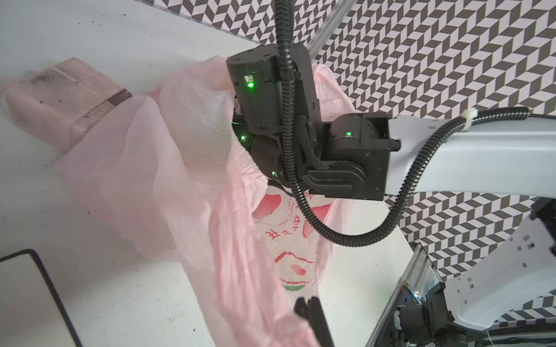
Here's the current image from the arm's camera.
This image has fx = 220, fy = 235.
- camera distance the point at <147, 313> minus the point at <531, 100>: -0.213 meters
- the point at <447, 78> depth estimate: 0.548 meters
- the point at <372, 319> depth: 0.393 meters
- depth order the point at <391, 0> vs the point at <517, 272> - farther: the point at <391, 0>
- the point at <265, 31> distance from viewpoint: 0.660 meters
